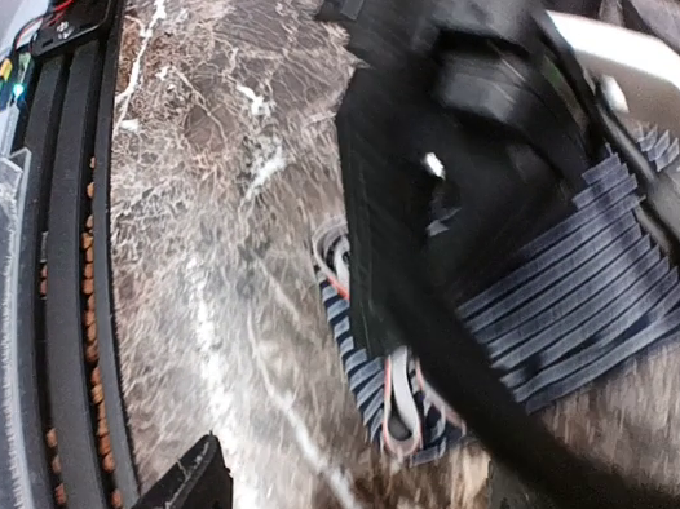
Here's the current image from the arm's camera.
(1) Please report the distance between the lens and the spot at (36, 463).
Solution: 14.8 cm or so.
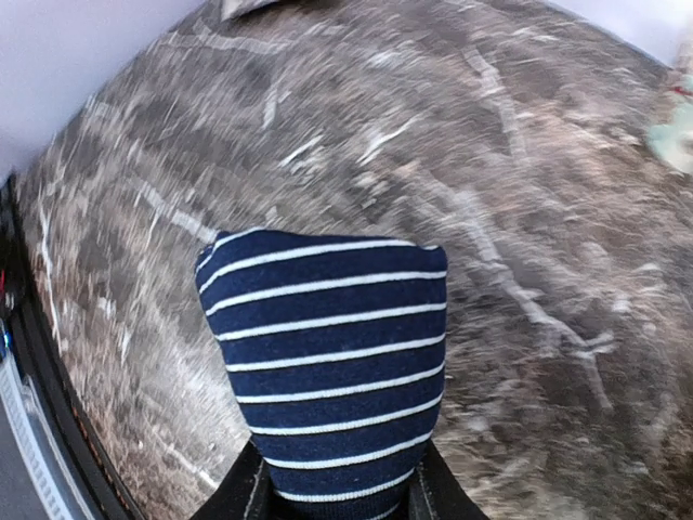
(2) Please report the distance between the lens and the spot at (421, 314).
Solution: 7.0 cm or so.
